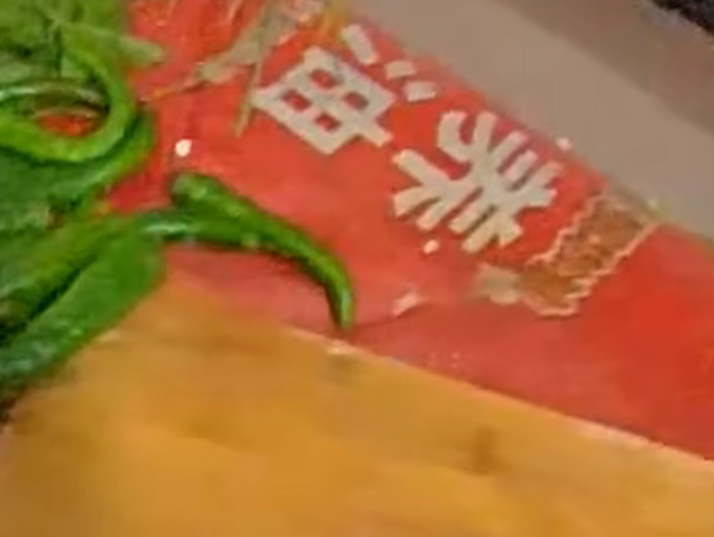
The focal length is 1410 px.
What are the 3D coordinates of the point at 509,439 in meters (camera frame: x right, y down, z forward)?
(0.051, 0.057, 0.482)

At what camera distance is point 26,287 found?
0.49 meters

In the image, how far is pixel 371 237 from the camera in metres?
0.56

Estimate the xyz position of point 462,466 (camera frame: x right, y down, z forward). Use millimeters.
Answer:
(34, 65, 473)

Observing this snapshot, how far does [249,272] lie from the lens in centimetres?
51.9

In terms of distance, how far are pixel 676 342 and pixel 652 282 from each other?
0.03m

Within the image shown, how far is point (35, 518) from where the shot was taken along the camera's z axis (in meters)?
0.44

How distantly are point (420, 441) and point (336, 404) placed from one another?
30mm

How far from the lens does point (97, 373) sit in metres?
0.47

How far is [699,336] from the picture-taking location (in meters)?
0.55

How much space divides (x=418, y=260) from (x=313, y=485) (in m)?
0.13

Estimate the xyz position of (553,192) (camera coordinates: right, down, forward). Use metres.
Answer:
(0.081, -0.032, 0.591)

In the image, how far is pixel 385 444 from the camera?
47.5 centimetres

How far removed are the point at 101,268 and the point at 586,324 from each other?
0.618 feet

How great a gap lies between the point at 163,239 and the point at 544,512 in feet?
0.54

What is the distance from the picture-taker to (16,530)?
1.447 ft

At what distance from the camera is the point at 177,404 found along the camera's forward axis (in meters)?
0.47
